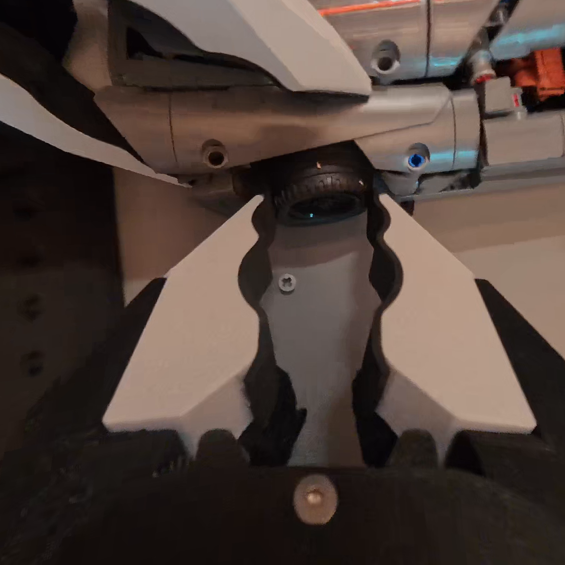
What depth would a depth sensor at the camera report for pixel <219, 172>? Tell me briefly.
Answer:
From where the picture was taken, pixel <219, 172> is about 134 mm away.
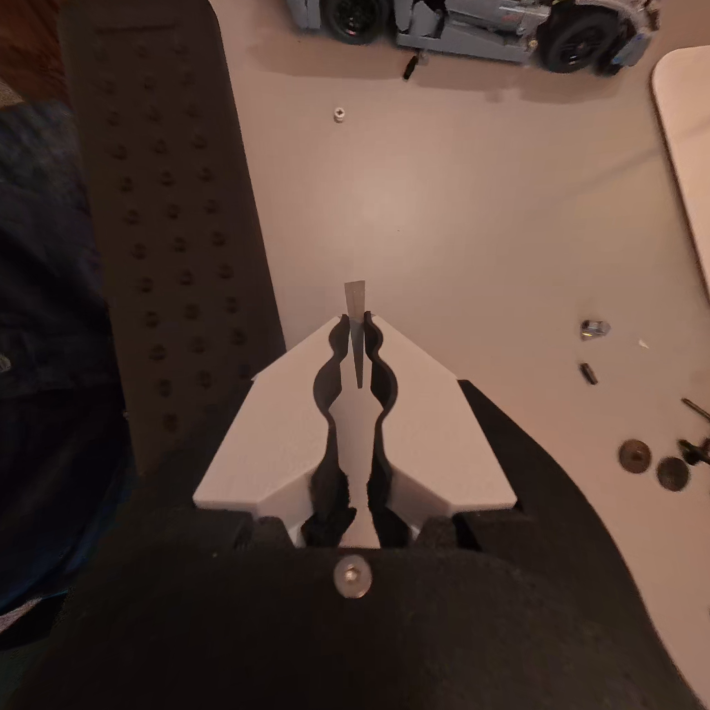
What depth would a depth sensor at the camera report for the black pin at <409, 69>? Tell me briefly.
Answer:
From where the picture was taken, the black pin at <409, 69> is about 238 mm away.
